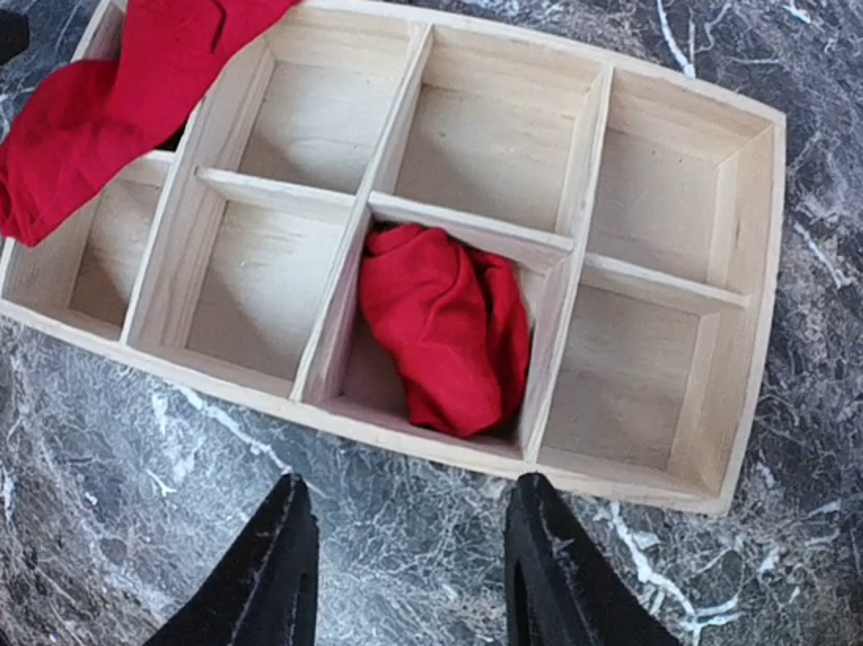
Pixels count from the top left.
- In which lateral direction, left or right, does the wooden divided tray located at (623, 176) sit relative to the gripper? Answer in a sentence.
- Pretty sure it's right.
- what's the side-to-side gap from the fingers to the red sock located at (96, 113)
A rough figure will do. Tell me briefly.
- 14 centimeters left, more or less.
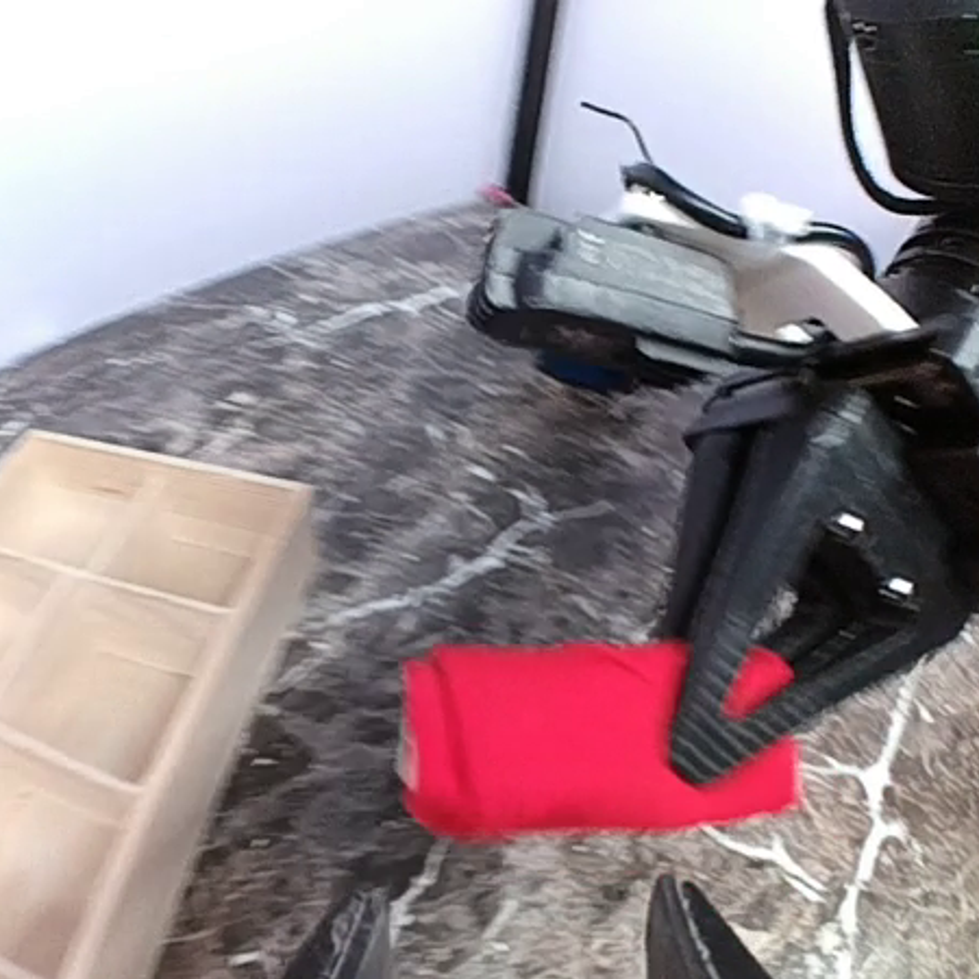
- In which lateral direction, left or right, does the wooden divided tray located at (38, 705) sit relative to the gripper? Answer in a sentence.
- Pretty sure it's left.
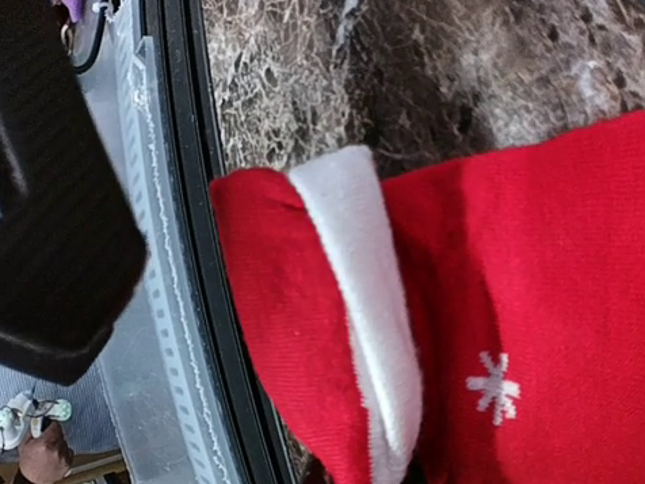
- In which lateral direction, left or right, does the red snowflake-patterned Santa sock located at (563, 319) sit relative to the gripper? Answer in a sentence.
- Pretty sure it's right.
